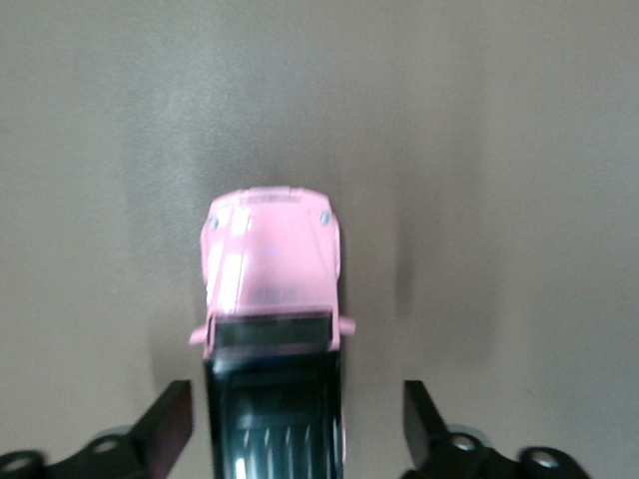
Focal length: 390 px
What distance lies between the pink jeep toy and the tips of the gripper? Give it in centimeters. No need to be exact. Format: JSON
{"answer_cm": 4}
